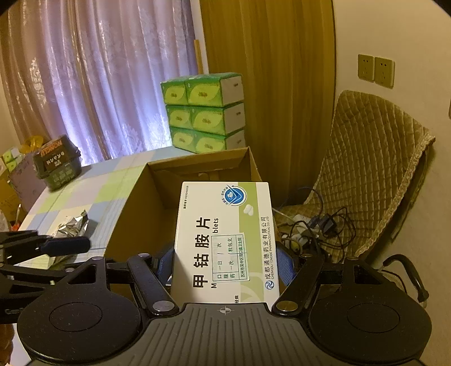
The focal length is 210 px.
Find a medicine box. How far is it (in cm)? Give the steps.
Pixel: (225, 241)
Edges: (175, 243), (275, 245)
Span in the image = sqrt((275 - 175)^2 + (245 - 243)^2) = 100 px
True span: about 6.2 cm
Depth = focal length * true span / span in the image = 210 * 6.2 / 100 = 13.0 cm
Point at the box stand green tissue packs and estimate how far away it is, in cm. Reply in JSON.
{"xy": [203, 112], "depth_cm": 56.1}
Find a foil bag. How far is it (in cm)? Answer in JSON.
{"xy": [73, 225], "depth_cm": 40.8}
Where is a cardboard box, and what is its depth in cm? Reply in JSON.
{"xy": [157, 203], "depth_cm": 44.2}
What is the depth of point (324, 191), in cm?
82.9
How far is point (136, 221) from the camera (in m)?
0.333
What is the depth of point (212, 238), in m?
0.128
